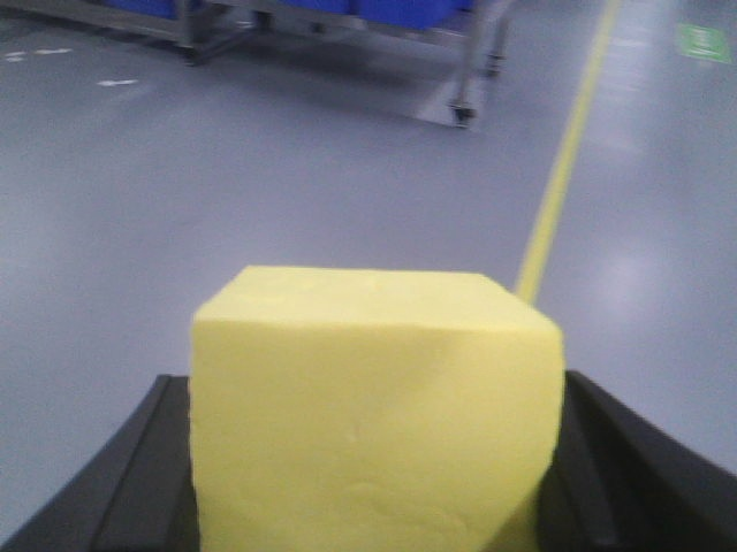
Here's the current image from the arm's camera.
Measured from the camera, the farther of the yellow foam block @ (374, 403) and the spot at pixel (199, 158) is the spot at pixel (199, 158).
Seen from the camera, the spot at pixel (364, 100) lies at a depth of 2.6 metres.
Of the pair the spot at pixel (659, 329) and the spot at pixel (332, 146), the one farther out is the spot at pixel (332, 146).
